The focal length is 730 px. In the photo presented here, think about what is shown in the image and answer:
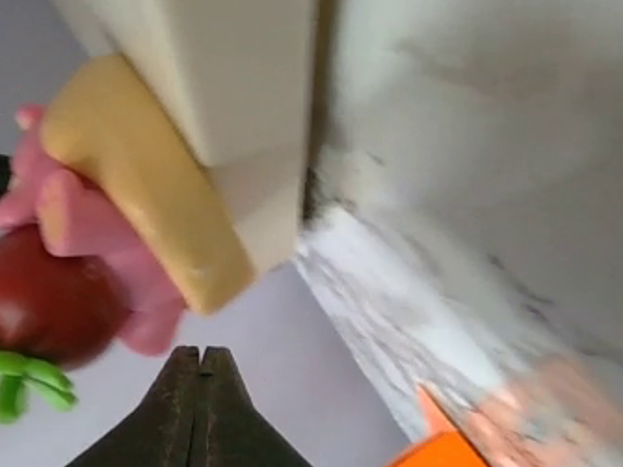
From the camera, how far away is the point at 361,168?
0.504 feet

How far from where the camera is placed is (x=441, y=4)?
8.4 cm

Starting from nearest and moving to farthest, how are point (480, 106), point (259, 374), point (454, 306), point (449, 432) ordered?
point (480, 106)
point (454, 306)
point (449, 432)
point (259, 374)

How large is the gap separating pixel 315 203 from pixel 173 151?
0.100 meters

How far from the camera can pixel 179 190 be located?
127 mm

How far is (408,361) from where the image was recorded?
0.826ft

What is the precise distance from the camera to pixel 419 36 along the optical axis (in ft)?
0.307

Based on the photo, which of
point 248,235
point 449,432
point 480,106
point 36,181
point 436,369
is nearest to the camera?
point 480,106

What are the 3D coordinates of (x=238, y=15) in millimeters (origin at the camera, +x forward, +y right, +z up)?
(88, -9, 26)

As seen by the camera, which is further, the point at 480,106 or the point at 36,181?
the point at 36,181

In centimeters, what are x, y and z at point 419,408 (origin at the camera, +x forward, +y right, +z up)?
(29.7, 4.3, -7.0)

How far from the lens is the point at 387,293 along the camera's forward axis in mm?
208

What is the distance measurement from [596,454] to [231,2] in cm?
10.3

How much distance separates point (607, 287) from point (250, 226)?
10.6 cm

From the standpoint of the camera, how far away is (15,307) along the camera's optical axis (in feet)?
0.416

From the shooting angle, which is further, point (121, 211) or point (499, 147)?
point (121, 211)

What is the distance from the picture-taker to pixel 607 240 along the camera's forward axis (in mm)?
85

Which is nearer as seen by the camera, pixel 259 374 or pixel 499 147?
pixel 499 147

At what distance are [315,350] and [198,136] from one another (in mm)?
299

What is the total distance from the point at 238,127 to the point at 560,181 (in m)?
0.054

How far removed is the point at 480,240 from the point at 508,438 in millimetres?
88

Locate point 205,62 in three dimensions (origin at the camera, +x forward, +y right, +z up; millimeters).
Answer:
(93, -14, 22)

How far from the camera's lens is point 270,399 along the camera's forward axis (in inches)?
16.05
